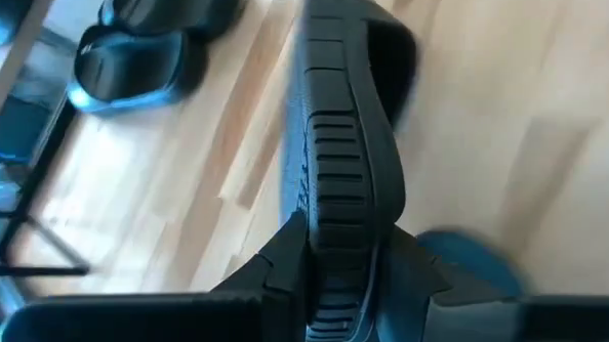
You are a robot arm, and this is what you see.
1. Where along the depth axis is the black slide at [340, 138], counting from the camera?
92 mm
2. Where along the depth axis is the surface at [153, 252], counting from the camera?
347 mm
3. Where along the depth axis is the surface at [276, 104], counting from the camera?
318 mm
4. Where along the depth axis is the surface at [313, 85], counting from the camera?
103 mm
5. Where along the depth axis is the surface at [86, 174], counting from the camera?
460 mm
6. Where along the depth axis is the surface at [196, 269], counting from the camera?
311 mm
